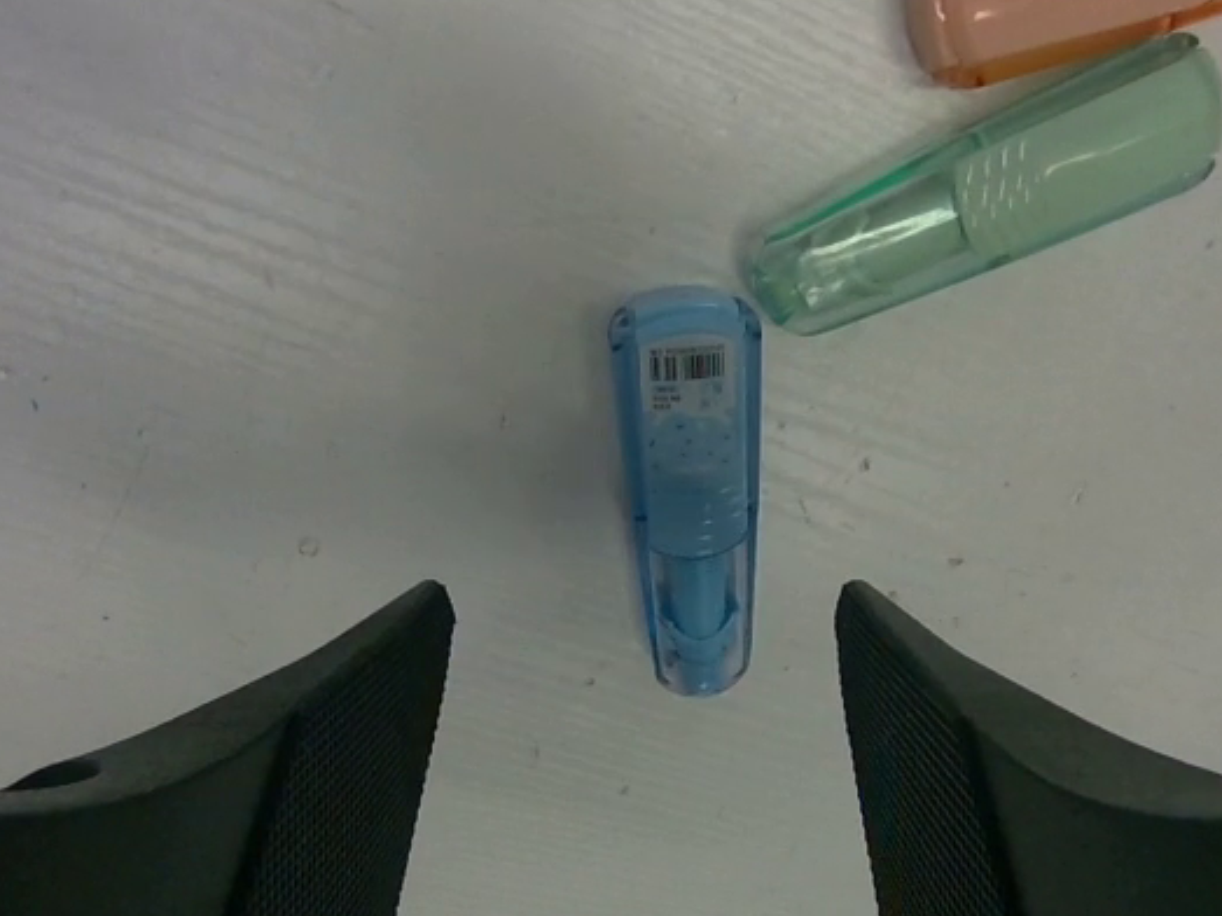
The real width of the green highlighter at (1122,136) is roughly 1 inch.
In real life, the green highlighter at (1122,136) is about 3 inches long.
